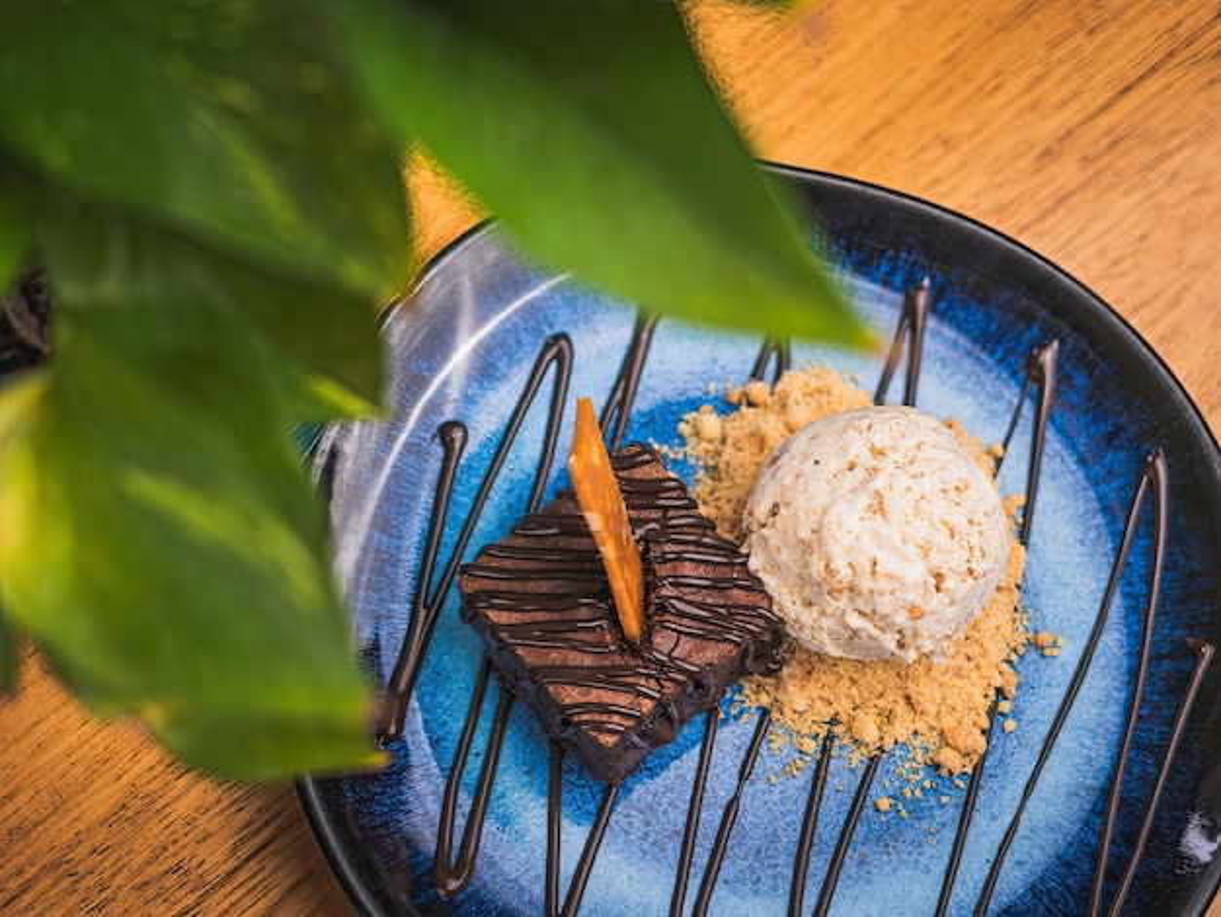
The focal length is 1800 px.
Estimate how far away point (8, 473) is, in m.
0.265
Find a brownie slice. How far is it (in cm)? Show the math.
Position in the image: (584, 631)
Edges: (463, 615), (779, 623)
Size in pixels = sqrt((779 - 463)^2 + (623 - 615)^2) = 316 px
Physical size ≈ 7.8 cm
Depth = focal length * physical size / size in pixels = 1800 * 7.8 / 316 = 44.4 cm
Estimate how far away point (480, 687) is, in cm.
46.2
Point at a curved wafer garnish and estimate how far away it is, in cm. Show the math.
Position in the image: (607, 519)
Edges: (578, 398), (638, 640)
Size in pixels = sqrt((638 - 578)^2 + (640 - 398)^2) = 249 px
Physical size ≈ 5.8 cm
Depth = focal length * physical size / size in pixels = 1800 * 5.8 / 249 = 41.9 cm
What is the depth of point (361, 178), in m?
0.265
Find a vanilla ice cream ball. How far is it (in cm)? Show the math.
Position in the image: (876, 535)
Edges: (767, 459), (982, 607)
Size in pixels = sqrt((982 - 767)^2 + (607 - 459)^2) = 261 px
Physical size ≈ 6.5 cm
Depth = focal length * physical size / size in pixels = 1800 * 6.5 / 261 = 44.8 cm
